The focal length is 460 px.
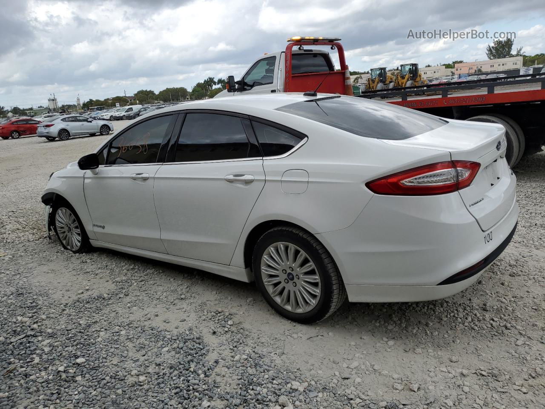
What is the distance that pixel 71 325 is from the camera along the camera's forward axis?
11.6 ft

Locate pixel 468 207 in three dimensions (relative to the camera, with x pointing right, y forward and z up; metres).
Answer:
(1.15, 2.67, -0.02)

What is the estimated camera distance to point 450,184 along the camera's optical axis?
8.46 feet

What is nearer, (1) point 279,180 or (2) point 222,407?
(2) point 222,407

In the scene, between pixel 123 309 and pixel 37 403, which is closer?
pixel 37 403

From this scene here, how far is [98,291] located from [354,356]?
2.46 metres

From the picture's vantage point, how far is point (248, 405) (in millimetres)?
2508

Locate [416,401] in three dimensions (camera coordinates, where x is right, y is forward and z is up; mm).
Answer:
(765, 2420, -1047)

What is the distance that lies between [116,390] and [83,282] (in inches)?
76.3

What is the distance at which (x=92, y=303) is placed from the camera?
392 cm

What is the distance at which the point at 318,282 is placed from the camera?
9.86 ft

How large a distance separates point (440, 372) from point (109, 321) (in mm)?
2437

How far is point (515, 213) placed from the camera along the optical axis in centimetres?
326

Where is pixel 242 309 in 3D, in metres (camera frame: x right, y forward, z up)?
(-0.24, 3.60, -0.83)

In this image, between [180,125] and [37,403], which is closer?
[37,403]

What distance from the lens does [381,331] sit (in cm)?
314

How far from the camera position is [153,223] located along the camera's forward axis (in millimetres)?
4000

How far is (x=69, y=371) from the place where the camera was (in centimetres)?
292

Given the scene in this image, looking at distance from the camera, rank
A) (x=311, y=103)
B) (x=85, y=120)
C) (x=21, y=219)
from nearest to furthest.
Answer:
(x=311, y=103) → (x=21, y=219) → (x=85, y=120)

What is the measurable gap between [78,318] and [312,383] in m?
2.04

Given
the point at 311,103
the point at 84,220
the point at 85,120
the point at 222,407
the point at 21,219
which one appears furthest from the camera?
the point at 85,120

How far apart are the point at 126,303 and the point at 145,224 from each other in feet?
2.29

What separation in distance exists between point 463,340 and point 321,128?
1647 millimetres
